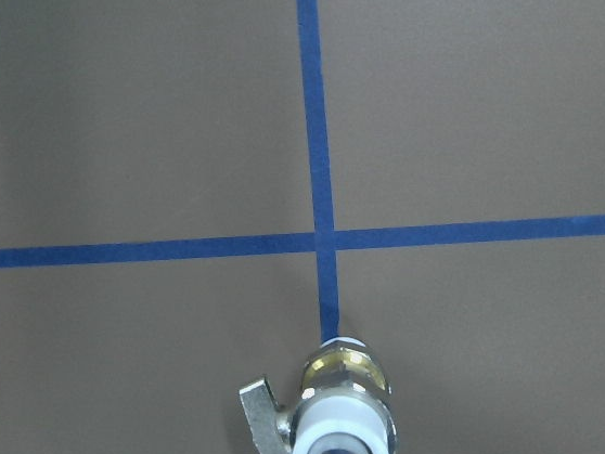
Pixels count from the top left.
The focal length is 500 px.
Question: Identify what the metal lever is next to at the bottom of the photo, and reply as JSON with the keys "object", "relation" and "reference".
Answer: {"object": "metal lever", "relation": "next to", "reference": "white pipe end"}

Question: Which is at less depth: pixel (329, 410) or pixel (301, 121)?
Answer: Between pixel (301, 121) and pixel (329, 410), the nearer to the camera turns out to be pixel (329, 410).

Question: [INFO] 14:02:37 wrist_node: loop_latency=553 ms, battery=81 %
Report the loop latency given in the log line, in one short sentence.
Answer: The loop latency is 553 ms.

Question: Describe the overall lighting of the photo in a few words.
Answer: Dim and fairly even

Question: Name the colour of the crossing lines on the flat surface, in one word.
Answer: Blue

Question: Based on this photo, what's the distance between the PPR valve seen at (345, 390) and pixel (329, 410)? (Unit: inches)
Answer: The PPR valve seen at (345, 390) and pixel (329, 410) are 0.5 inches apart.

